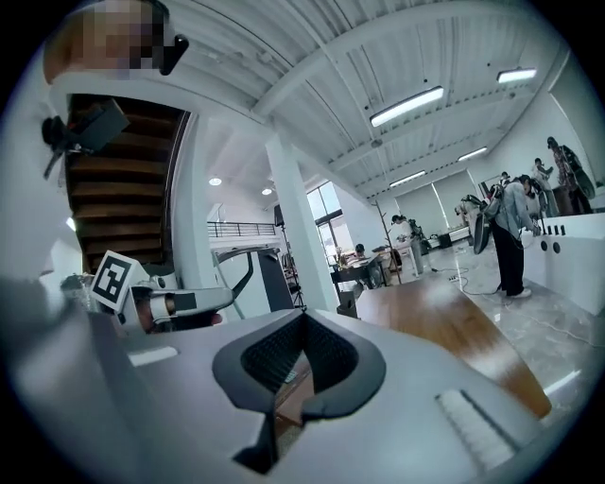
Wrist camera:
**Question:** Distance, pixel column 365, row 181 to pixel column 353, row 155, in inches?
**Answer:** 70.8 in

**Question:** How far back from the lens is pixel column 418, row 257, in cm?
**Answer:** 266.2 cm

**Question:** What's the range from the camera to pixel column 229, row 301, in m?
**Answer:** 0.161 m

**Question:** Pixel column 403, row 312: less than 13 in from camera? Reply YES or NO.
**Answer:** NO

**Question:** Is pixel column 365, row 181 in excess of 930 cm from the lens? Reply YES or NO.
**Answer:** NO

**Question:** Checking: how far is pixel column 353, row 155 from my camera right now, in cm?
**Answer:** 247.2 cm

